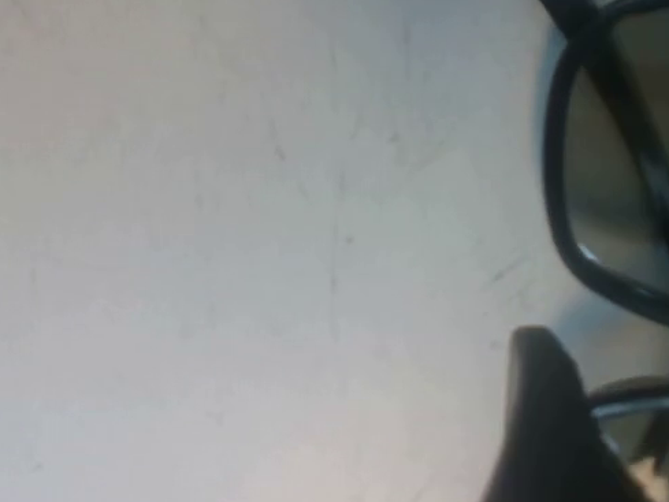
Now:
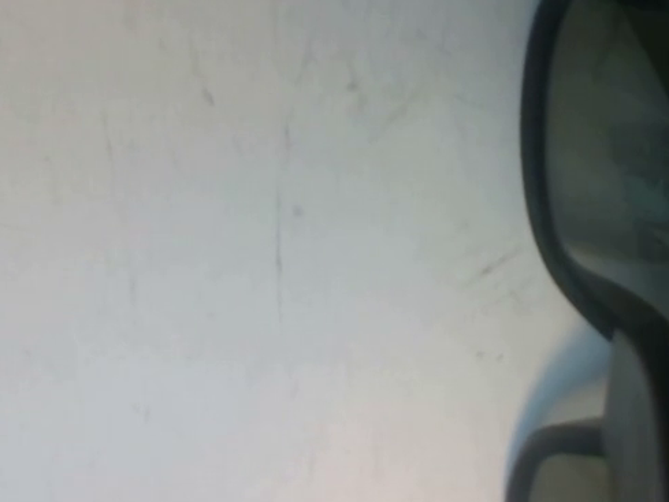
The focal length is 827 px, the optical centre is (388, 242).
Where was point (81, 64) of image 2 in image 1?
[180, 135]
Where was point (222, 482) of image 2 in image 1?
[291, 465]
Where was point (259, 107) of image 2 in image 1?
[321, 161]
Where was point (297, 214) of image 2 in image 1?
[351, 242]
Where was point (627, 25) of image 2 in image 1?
[593, 88]
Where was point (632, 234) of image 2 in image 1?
[605, 243]
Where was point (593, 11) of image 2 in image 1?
[568, 80]
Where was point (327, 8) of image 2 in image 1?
[373, 84]
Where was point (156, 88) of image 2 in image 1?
[240, 150]
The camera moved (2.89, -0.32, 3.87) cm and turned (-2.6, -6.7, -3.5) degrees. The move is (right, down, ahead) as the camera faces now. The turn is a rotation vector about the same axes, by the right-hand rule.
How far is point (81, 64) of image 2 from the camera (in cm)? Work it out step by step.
Match in image 1: (180, 135)
Lens distortion: small
With the camera's turn undone = (180, 135) rotated by (2.6, 6.7, 3.5) degrees = (287, 90)
Shift in x = 287 − 81 = 206 px
Pixels from centre = 287 − 388 = -101 px
Depth = (focal length × move right − pixels from centre × move ahead) / shift = (827 × 2.89 − (-101) × 3.87) / 206 = (2390.03 − (-390.87)) / 206 = 2780.9 / 206 = 13.5 cm
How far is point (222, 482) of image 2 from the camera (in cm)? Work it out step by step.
Match in image 1: (291, 465)
Lens distortion: small
With the camera's turn undone = (291, 465) rotated by (2.6, 6.7, 3.5) degrees = (377, 420)
Shift in x = 377 − 222 = 155 px
Pixels from centre = 377 − 388 = -11 px
Depth = (focal length × move right − pixels from centre × move ahead) / shift = (827 × 2.89 − (-11) × 3.87) / 155 = (2390.03 − (-42.57)) / 155 = 2432.6 / 155 = 15.7 cm
